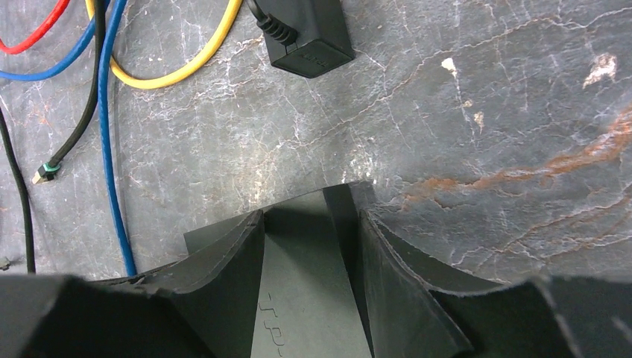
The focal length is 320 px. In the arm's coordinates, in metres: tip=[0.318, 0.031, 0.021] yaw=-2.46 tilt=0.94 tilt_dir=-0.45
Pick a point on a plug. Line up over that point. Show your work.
Plug: at (305, 35)
Spot straight below the gripper: (312, 217)
Offset right in the picture ≈ 0.009 m (measured parallel to the ground, though from here the point appears left of the landing spot)
Offset up in the picture ≈ 0.073 m
Picture right, in the arm's axes = (cos(yaw), sin(yaw)) = (cos(-2.46), sin(-2.46)) = (-0.777, -0.630)
Picture up, in the arm's axes = (-sin(yaw), cos(yaw)) = (0.630, -0.777)
Move = offset right × picture right + offset up × picture up = 0.009 × (-0.777, -0.630) + 0.073 × (0.630, -0.777) = (0.039, -0.062) m
New position = tip + move = (0.318, 0.031) + (0.039, -0.062) = (0.357, -0.031) m
Length of the move = √(0.039² + (-0.062)²) = 0.073 m
Lined up to begin with (within 0.02 m)? 0.073 ≥ 0.02, so no
